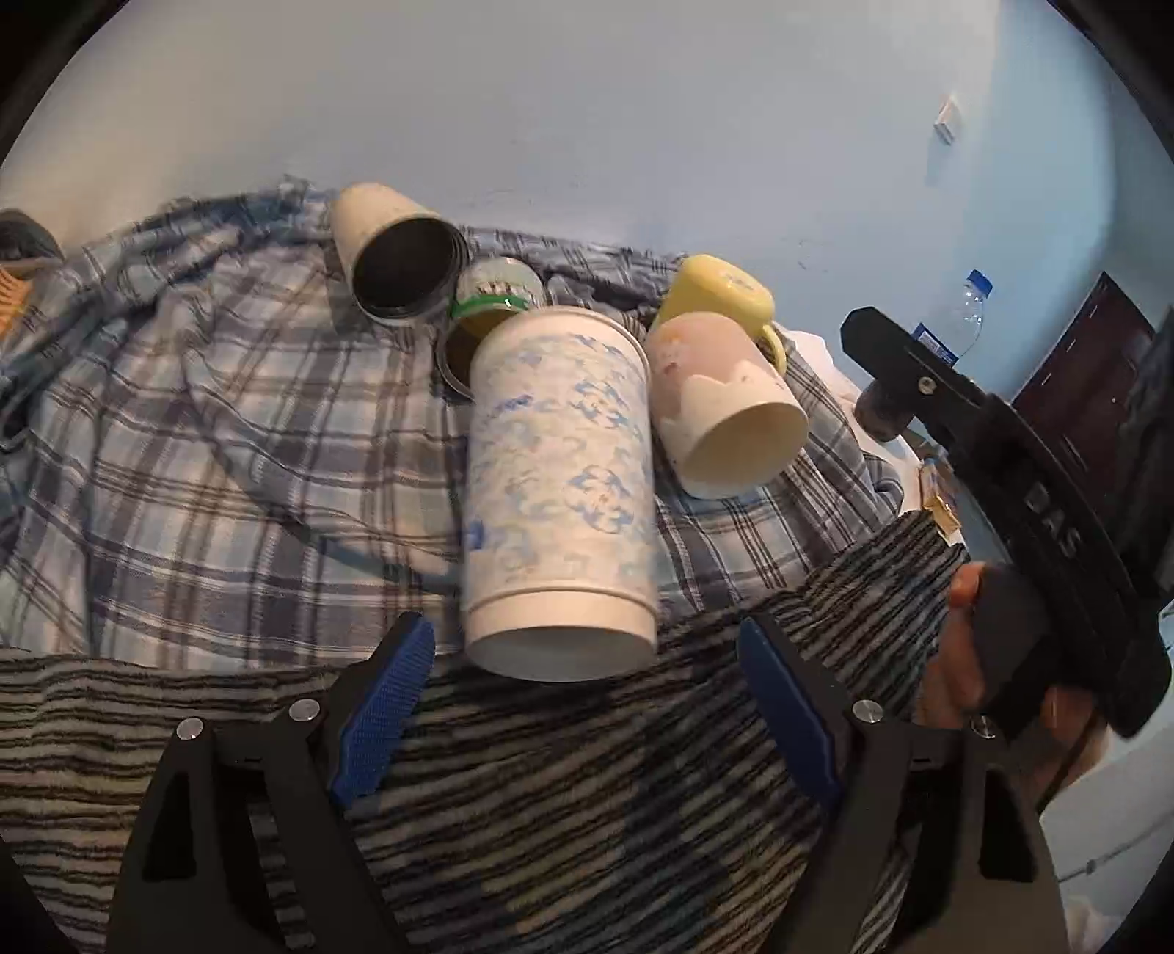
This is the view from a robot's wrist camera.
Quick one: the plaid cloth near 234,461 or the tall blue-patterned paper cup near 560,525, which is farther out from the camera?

The plaid cloth.

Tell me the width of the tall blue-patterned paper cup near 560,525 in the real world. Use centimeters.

~6.1 cm.

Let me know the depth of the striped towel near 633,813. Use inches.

~4.7 in.

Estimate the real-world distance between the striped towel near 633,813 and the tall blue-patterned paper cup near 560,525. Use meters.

~0.099 m.

